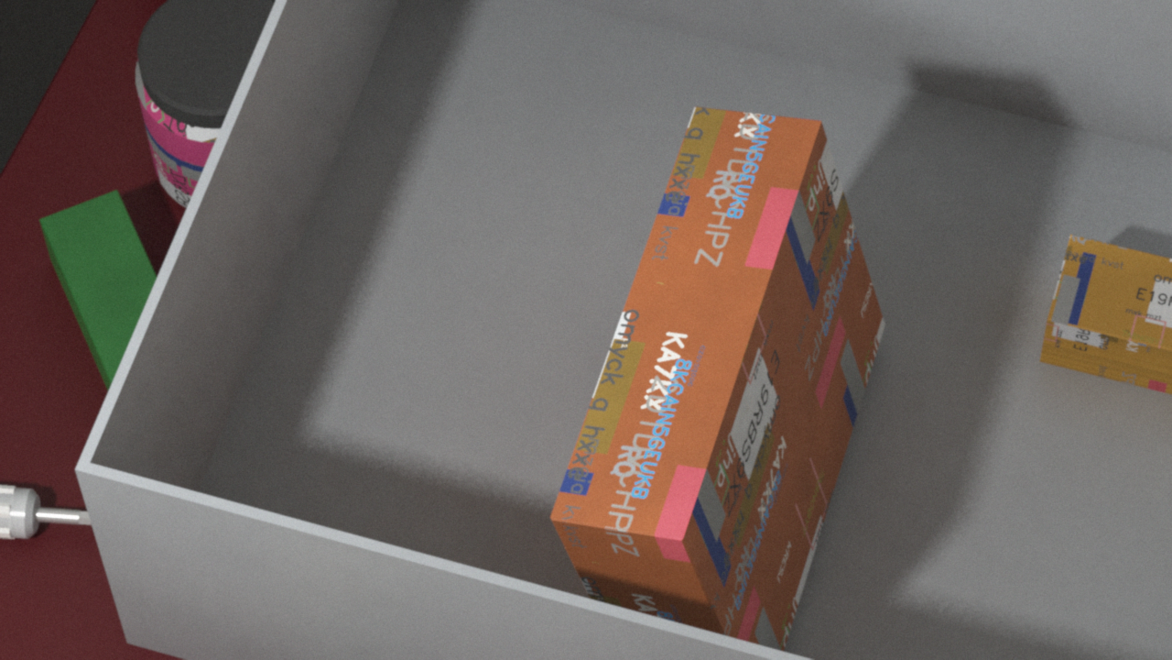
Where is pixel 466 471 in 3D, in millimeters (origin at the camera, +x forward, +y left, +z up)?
(1711, 56, -66)

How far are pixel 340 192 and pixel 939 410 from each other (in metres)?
0.314

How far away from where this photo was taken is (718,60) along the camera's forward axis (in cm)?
182.5

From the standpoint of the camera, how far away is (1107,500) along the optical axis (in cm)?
169.7

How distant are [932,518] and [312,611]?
0.999 feet

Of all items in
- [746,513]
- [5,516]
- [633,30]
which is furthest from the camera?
[633,30]

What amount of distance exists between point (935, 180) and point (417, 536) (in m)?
0.315

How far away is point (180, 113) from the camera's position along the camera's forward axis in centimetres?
171.1

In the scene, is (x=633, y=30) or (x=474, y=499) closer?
(x=474, y=499)

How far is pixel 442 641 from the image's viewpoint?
5.124 feet

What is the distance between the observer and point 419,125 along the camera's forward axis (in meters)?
1.809

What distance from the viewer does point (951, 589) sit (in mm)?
1676

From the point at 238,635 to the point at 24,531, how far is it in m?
0.128

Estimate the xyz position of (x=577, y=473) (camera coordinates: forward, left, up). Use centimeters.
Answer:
(152.9, 0.4, -6.0)

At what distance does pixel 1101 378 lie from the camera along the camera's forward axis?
173.0 centimetres

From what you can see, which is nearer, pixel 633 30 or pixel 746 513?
pixel 746 513

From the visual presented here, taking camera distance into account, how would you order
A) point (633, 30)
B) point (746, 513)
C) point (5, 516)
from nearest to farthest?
point (746, 513)
point (5, 516)
point (633, 30)

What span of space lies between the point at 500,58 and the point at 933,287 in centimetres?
25.0

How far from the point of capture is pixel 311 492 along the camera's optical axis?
1707mm

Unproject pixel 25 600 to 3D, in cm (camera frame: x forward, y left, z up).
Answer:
(168.5, 25.9, -12.5)

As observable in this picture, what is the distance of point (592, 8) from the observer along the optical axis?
1839 millimetres

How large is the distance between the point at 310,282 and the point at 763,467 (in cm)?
28.8
